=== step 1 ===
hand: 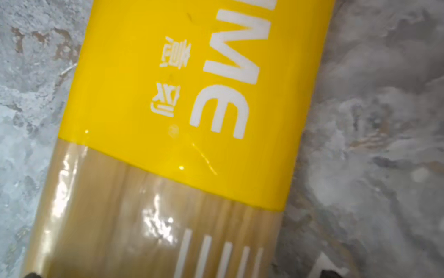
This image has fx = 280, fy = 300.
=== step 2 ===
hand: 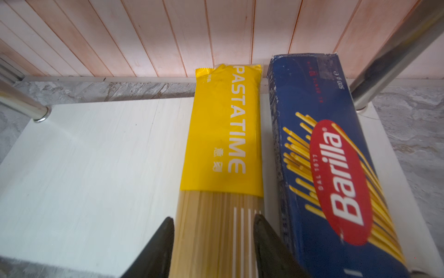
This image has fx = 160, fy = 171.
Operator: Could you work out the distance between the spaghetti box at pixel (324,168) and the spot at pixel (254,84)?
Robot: 11.3 cm.
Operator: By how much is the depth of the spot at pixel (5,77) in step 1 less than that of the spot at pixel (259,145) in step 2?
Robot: 4.5 cm.
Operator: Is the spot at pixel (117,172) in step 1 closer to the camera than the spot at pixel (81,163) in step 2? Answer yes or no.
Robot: Yes.
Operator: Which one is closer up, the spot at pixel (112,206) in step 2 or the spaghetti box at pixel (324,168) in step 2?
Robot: The spaghetti box at pixel (324,168) in step 2.
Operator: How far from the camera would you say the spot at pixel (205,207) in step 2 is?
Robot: 13.5 cm.
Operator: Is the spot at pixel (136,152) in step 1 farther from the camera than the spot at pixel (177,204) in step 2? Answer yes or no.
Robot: No.
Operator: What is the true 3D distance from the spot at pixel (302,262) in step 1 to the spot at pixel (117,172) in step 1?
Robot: 7.1 cm.
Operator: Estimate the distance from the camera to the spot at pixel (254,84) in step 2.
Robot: 18.8 cm.
